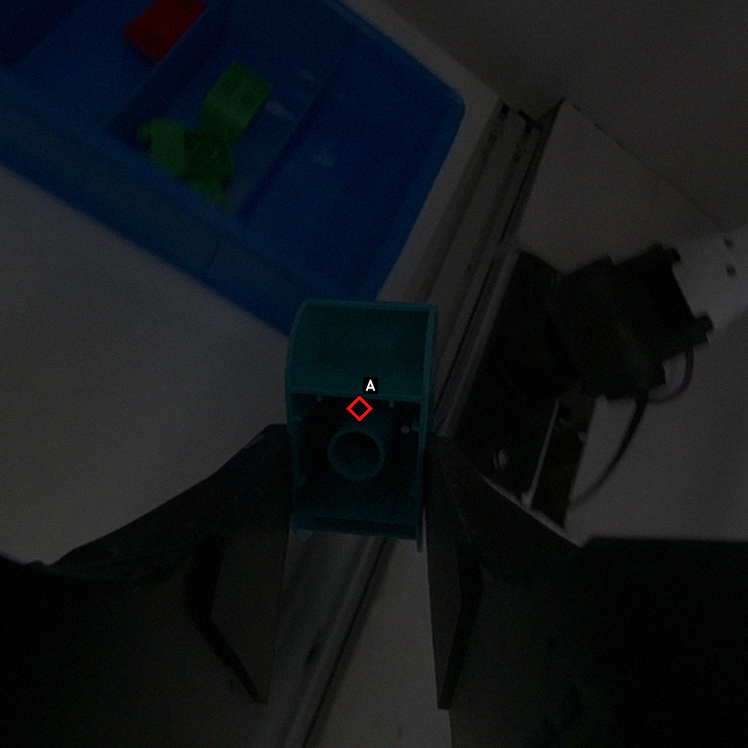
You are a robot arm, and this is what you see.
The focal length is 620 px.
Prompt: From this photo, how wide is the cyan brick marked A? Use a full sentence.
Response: A grasp on the cyan brick marked A requires a jaw opening of about 1.2 inches.

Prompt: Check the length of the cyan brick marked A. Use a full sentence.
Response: At full length, the cyan brick marked A measures close to 2.1 inches.

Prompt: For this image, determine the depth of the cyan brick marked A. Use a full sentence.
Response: The cyan brick marked A is at a depth of 5.5 inches.

